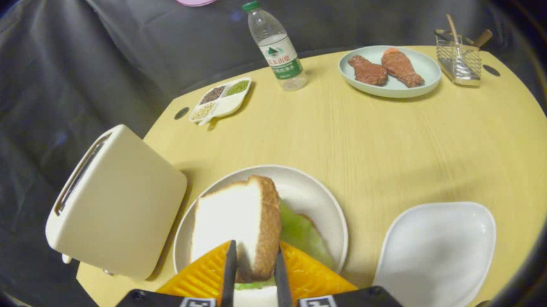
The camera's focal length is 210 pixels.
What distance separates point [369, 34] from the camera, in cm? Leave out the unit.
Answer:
46.4
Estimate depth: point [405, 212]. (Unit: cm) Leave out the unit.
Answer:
18.3
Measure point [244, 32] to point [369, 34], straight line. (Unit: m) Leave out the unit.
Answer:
0.385
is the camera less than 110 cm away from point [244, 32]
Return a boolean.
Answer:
true
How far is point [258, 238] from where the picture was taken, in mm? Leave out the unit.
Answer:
123
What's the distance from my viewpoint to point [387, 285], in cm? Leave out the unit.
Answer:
13.9
